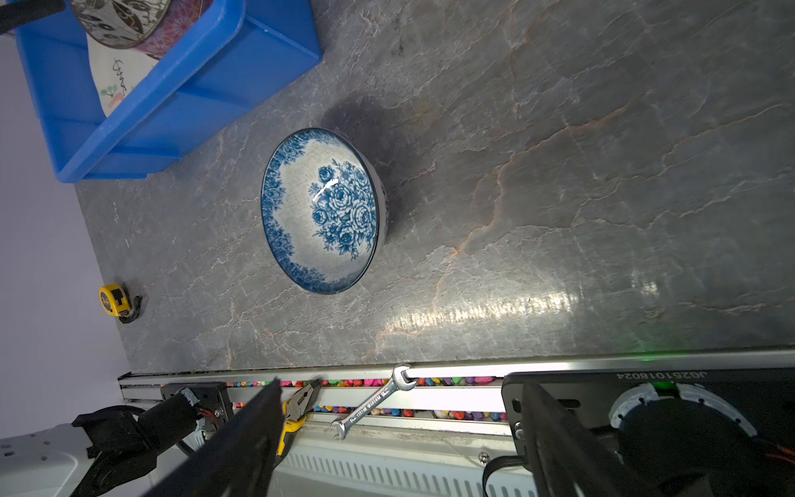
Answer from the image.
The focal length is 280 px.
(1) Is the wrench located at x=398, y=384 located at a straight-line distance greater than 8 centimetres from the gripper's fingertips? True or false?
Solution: true
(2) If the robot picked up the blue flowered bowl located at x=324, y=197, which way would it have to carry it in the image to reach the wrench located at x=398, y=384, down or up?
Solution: down
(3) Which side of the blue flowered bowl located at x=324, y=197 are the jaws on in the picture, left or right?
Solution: right
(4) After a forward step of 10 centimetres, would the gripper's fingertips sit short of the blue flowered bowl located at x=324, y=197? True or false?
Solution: true
